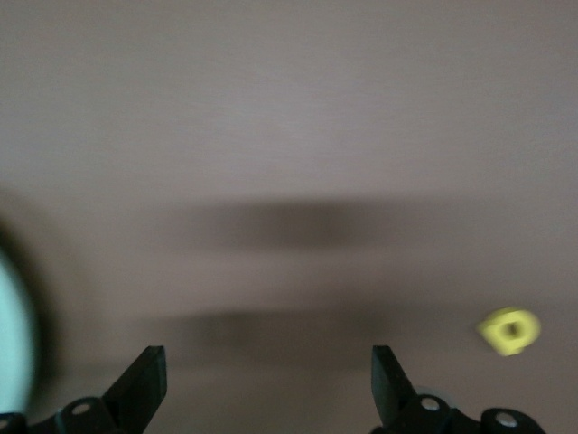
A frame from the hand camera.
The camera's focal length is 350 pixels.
Please estimate how far the surface at column 278, row 37 lies from the surface at column 10, row 158.
a: 17.6 centimetres b: 37.2 centimetres c: 8.3 centimetres
-> a: 17.6 centimetres
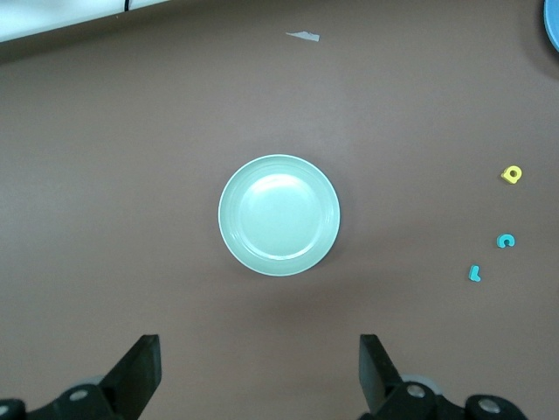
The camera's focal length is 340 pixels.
Please estimate how far the surface at column 262, row 52 lies from the surface at column 306, row 176.
a: 21.5 centimetres b: 33.5 centimetres c: 81.3 centimetres d: 52.2 centimetres
-> a: 21.5 centimetres
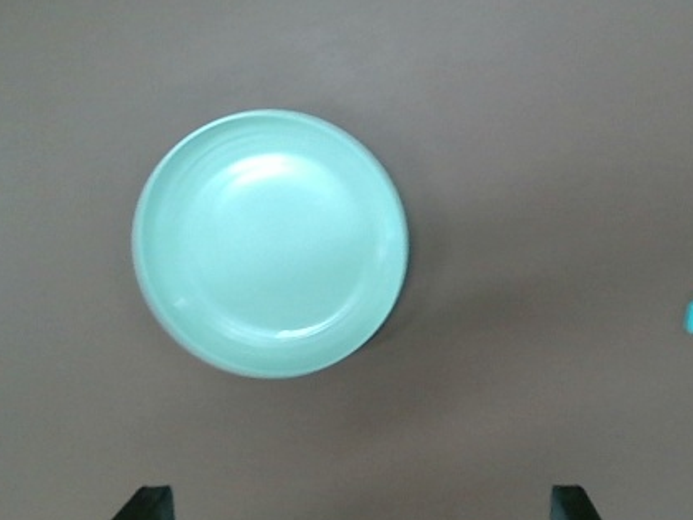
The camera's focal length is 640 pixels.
Please estimate how far the surface at column 570, row 293 lies from the surface at column 291, row 454.
a: 26.3 centimetres b: 14.9 centimetres
-> a: 26.3 centimetres
